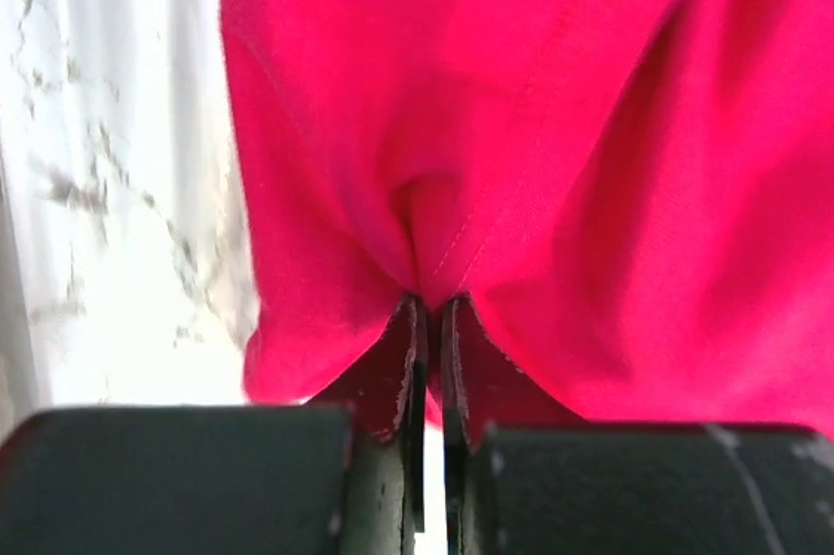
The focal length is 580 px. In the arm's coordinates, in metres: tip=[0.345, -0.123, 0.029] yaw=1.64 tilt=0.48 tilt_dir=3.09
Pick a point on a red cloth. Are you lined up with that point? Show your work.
Red cloth: pixel (604, 103)
Where the gripper would land: (435, 299)
Gap right in the image ~ 0.042 m
Gap up in the image ~ 0.049 m
Image right, in the arm's axes = (cos(yaw), sin(yaw)) = (cos(1.64), sin(1.64)) = (-0.069, 0.998)
Image up, in the arm's axes = (-sin(yaw), cos(yaw)) = (-0.998, -0.069)
Move = gap right * image right + gap up * image up = 0.042 * (-0.069, 0.998) + 0.049 * (-0.998, -0.069) = (-0.052, 0.039) m
Target = tip + move = (0.345, -0.123) + (-0.052, 0.039) = (0.293, -0.084) m
Length of the move = sqrt((-0.052)**2 + 0.039**2) = 0.065 m
Lined up (within 0.02 m)? 0.065 >= 0.02, so no
